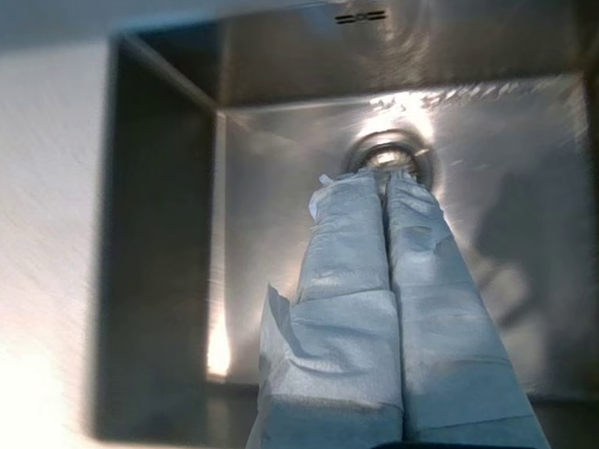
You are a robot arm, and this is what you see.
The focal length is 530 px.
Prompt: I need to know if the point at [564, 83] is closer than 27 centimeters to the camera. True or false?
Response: False.

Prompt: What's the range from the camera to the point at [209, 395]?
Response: Approximately 65.6 centimeters.

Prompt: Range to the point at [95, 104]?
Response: Approximately 54.5 centimeters.

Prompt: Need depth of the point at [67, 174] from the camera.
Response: Approximately 53.9 centimeters.

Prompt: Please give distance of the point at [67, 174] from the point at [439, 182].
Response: Approximately 42.4 centimeters.

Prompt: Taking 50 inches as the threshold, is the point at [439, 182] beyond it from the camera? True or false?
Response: False.

